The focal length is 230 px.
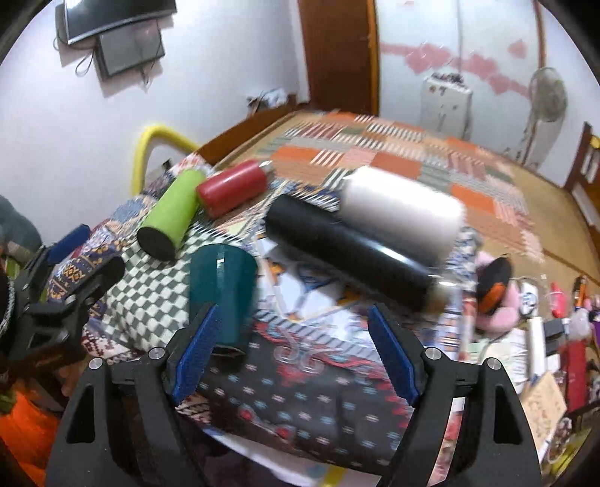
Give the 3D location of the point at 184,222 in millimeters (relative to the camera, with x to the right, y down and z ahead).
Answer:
(-158, -38, 312)

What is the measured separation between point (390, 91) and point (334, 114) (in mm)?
892

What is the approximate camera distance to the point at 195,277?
0.639 ft

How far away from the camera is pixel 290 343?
20.7cm

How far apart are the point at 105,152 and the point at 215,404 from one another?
4.378 ft

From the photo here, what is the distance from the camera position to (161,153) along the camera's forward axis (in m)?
1.210

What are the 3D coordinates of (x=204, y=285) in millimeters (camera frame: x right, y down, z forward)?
(-76, 31, 187)

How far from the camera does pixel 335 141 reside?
92.9cm

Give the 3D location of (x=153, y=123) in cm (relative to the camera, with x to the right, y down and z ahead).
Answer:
(-84.4, -76.0, 107.0)

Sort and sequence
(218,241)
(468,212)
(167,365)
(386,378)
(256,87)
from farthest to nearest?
1. (256,87)
2. (468,212)
3. (218,241)
4. (386,378)
5. (167,365)

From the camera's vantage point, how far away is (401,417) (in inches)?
5.70

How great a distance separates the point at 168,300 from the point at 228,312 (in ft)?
0.420

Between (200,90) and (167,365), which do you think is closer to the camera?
(167,365)

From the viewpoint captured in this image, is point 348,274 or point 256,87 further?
point 256,87

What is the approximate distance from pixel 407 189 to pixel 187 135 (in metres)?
1.581

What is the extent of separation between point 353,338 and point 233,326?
0.112 meters

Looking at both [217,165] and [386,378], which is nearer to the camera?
[386,378]

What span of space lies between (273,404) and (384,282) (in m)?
0.144

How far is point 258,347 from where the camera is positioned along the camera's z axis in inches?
8.15

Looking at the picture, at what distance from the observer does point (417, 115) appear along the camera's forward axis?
1.585 m

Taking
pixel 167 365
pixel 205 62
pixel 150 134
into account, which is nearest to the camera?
pixel 167 365

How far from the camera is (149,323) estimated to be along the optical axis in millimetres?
233

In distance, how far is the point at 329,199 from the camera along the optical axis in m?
0.355
